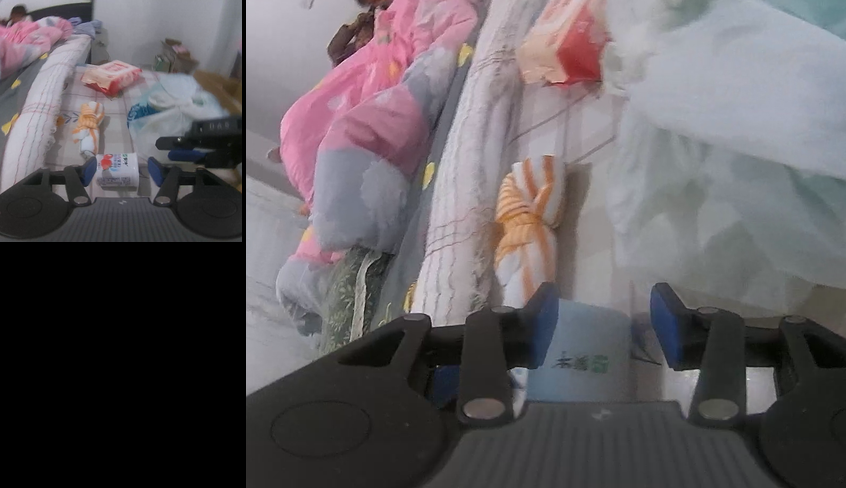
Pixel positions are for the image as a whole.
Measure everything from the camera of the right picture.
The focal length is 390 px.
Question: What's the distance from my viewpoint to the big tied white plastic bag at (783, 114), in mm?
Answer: 79mm.

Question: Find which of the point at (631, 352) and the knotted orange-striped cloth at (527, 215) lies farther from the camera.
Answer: The knotted orange-striped cloth at (527, 215).

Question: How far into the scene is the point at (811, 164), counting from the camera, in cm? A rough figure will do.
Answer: 7cm.

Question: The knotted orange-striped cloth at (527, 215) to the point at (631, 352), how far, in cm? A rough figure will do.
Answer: 13cm.

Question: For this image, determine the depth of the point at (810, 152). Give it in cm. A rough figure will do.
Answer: 7cm.

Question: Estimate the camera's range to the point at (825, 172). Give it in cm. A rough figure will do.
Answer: 7cm.

